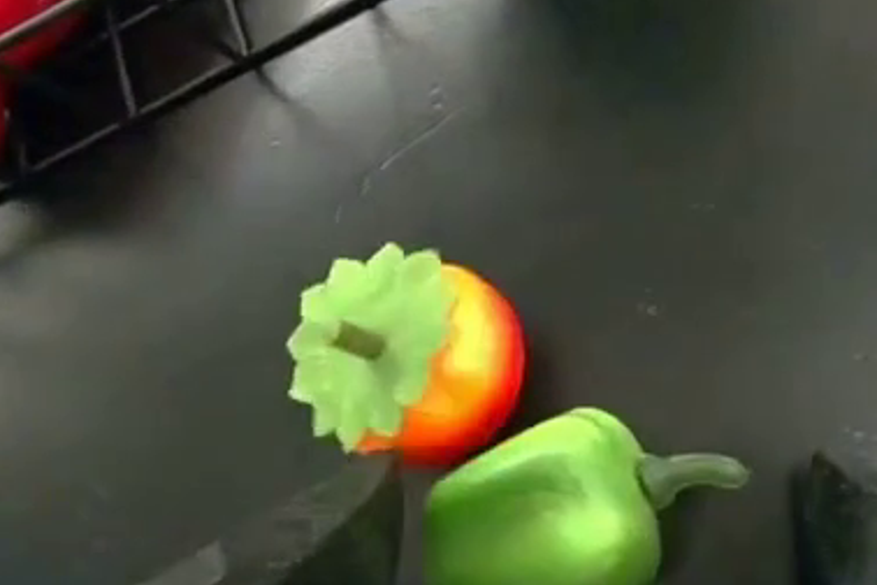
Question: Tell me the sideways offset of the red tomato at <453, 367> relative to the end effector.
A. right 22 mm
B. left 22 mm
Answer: B

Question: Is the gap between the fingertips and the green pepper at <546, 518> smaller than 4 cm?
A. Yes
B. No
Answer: A

